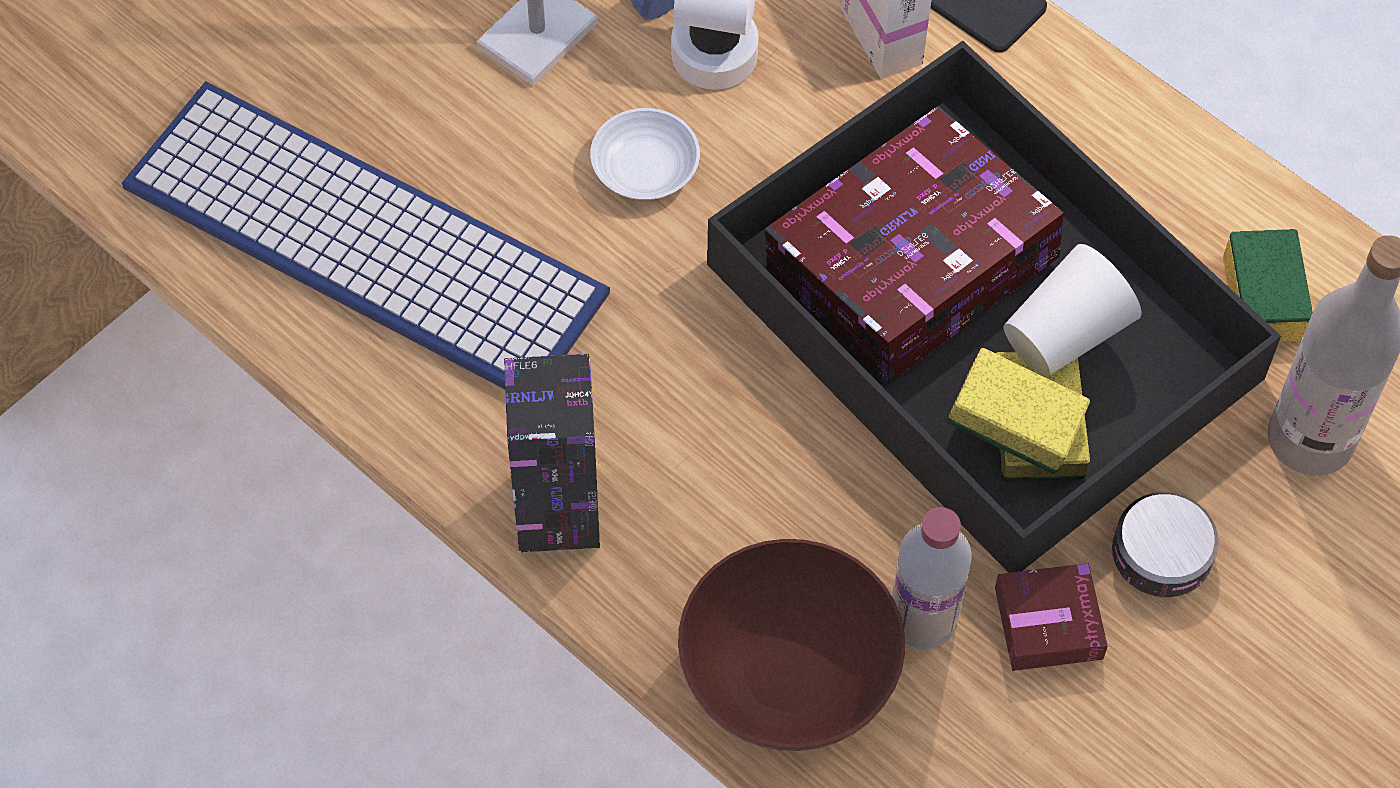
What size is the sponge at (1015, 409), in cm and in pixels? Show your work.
Physical span ≈ 10.1 cm
Endpoints: (963, 384), (1073, 437)
Apparent span = √((1073 - 963)² + (437 - 384)²) = 122 px
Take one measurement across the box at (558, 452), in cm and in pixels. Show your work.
Physical span ≈ 6.7 cm
Endpoints: (509, 455), (594, 450)
Apparent span = √((594 - 509)² + (455 - 450)²) = 85 px
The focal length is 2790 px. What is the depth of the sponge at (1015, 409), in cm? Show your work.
Distance from the camera = focal length × physical span / apparent span = 2790 × 10.1 / 122 = 231.0 cm
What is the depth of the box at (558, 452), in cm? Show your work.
Distance from the camera = focal length × physical span / apparent span = 2790 × 6.7 / 85 = 219.9 cm
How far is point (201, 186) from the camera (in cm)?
250.8
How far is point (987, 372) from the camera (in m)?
2.35
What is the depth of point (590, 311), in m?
2.45
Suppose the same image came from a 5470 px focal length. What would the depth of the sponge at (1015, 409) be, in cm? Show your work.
Distance from the camera = focal length × physical span / apparent span = 5470 × 10.1 / 122 = 452.8 cm
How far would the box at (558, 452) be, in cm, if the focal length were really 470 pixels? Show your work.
Distance from the camera = focal length × physical span / apparent span = 470 × 6.7 / 85 = 37.0 cm
